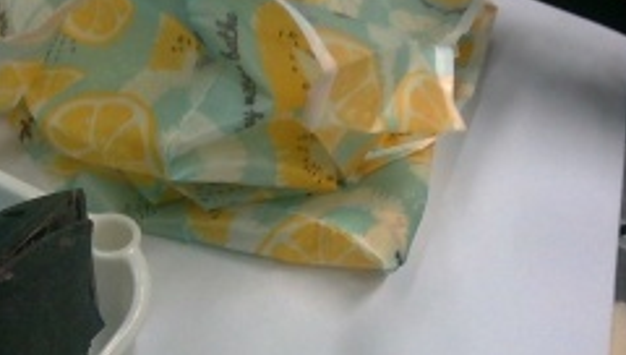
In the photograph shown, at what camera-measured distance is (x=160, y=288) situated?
19.5 cm

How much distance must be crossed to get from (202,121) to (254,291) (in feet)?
0.229

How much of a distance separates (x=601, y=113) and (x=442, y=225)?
0.516 feet

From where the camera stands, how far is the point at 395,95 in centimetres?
18.8

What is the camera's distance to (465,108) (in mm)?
311

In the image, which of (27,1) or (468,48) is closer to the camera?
(27,1)

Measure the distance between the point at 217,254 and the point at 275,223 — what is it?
0.085 feet

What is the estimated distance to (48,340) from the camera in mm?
75

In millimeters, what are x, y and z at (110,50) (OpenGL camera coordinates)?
(-63, 40, -179)

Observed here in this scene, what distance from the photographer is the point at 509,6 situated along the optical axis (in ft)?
1.366

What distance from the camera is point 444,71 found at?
0.696 feet

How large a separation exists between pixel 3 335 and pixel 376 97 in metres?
0.132

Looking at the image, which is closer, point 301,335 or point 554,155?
point 301,335

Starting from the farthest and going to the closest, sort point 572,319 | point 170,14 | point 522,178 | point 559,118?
point 559,118 → point 522,178 → point 572,319 → point 170,14

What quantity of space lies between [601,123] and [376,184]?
178 mm

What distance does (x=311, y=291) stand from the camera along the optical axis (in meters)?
0.206

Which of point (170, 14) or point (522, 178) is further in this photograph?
point (522, 178)

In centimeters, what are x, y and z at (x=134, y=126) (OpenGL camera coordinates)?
(-5.2, 1.5, -16.7)

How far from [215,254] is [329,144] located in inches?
2.39

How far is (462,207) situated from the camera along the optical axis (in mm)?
254

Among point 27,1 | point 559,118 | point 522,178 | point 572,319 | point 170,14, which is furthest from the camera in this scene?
point 559,118

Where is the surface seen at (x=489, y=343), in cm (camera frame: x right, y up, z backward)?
(6.5, -6.1, -20.5)

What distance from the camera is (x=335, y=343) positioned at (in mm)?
193
